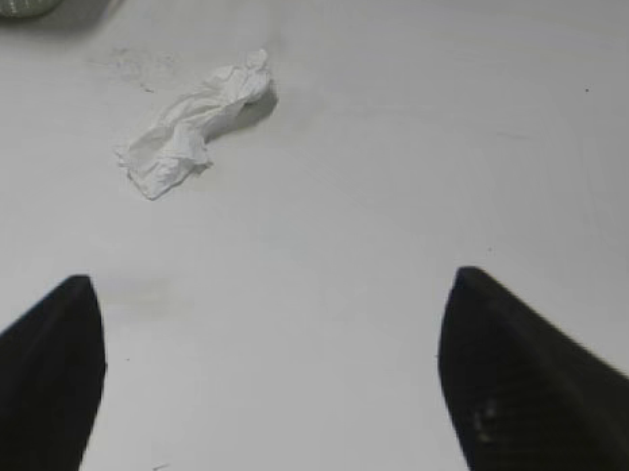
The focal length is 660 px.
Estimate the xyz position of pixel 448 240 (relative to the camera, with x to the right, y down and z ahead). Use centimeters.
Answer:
(8.2, 0.3, 41.0)

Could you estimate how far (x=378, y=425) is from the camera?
0.337 meters

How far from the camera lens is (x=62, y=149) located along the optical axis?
0.408 m

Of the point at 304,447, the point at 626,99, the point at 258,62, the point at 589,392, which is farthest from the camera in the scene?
the point at 626,99

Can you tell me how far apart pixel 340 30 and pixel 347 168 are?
145 millimetres

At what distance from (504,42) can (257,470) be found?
0.388m

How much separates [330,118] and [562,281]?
181mm

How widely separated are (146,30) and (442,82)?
22.6 cm

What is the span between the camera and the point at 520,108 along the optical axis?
0.490 m

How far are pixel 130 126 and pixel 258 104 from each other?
0.089m

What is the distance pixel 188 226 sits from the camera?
388 millimetres

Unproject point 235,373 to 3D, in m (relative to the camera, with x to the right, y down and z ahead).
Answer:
(-0.040, 0.070, 0.341)

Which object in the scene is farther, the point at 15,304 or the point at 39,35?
the point at 39,35

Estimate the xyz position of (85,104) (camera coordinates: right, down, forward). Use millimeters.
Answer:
(-153, -87, 433)

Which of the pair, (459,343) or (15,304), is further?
(15,304)

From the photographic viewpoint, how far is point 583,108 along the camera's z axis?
499 millimetres

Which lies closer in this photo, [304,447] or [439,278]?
[304,447]

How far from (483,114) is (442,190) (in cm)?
8.7

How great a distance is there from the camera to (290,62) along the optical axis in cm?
48.5

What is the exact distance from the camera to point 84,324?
108 millimetres

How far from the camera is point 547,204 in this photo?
0.438m

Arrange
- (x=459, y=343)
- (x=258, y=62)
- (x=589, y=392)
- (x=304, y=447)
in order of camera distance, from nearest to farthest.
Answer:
(x=589, y=392) < (x=459, y=343) < (x=304, y=447) < (x=258, y=62)

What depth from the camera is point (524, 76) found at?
0.513 metres
